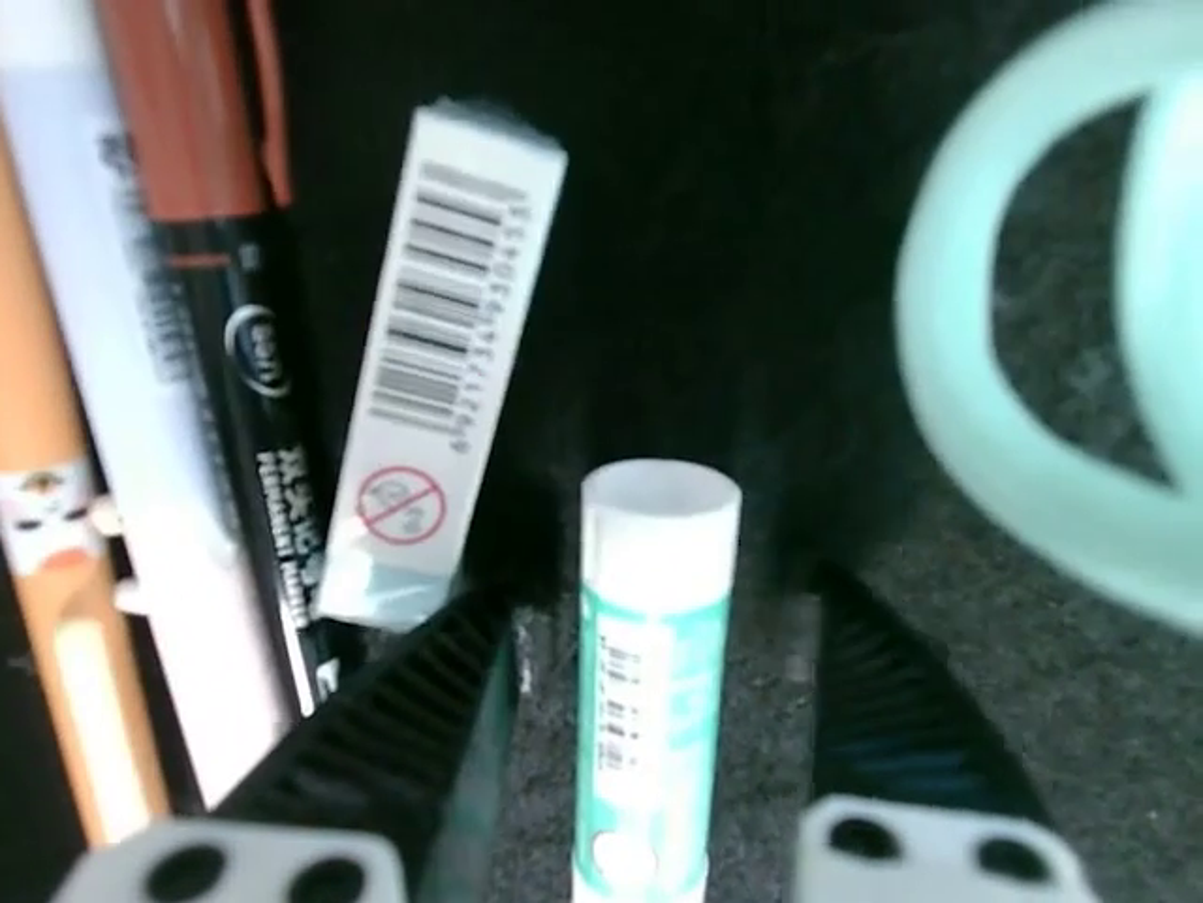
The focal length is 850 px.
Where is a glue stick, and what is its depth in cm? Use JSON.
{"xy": [662, 518], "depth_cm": 10.1}
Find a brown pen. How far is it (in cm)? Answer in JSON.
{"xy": [57, 554], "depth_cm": 12.2}
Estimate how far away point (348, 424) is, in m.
0.12
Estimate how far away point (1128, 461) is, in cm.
12.7
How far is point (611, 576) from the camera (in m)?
0.11
